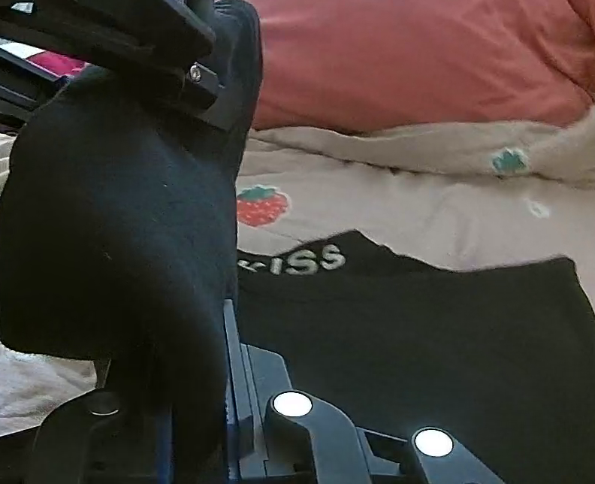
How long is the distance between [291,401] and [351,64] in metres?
0.474

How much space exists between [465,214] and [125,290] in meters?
0.386

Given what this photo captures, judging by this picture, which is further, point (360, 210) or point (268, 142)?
point (268, 142)

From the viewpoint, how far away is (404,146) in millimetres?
490

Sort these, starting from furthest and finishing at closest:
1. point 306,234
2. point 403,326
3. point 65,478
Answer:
1. point 306,234
2. point 403,326
3. point 65,478

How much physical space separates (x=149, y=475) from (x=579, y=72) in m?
0.619

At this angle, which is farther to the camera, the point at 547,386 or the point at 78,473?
the point at 547,386

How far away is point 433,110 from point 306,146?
0.522 feet

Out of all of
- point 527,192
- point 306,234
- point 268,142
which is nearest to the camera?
point 306,234

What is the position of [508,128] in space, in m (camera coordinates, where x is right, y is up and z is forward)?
(0.234, 0.115, 0.454)

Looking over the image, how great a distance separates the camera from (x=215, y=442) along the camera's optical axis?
92 mm

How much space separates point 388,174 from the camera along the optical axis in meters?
0.494

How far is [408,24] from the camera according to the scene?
46.7cm

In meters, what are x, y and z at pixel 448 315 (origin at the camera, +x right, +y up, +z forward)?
(0.097, -0.047, 0.282)

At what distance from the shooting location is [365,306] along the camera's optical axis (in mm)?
300

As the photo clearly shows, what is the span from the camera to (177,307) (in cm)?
8.9

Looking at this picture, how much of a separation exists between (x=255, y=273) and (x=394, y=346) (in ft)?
0.393

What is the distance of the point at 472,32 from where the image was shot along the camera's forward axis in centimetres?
45.8

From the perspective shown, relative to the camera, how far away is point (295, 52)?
20.06 inches

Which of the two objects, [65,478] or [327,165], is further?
[327,165]

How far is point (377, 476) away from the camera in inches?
2.96

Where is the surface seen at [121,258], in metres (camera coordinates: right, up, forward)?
(-0.034, -0.003, 0.084)

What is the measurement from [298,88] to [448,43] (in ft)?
0.613
